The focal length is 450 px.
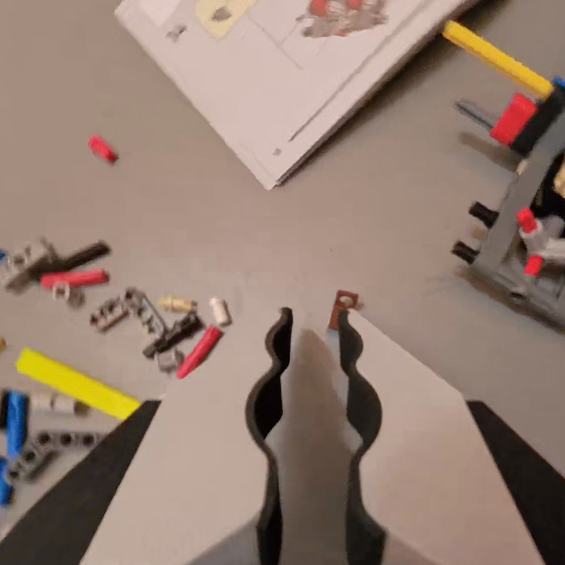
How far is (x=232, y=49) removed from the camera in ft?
0.655

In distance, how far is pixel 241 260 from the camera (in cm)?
18.2

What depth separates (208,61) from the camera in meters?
0.202

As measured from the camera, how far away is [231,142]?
0.643 ft

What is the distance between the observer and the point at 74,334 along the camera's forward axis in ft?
0.593

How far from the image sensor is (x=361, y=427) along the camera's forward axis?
10.2 cm

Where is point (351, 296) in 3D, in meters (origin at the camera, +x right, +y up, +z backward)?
(0.026, -0.007, -0.165)

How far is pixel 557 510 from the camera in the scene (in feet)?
0.210

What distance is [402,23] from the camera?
181mm

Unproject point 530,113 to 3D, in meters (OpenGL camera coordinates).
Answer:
(0.086, 0.055, -0.161)

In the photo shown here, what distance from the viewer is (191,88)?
0.204m
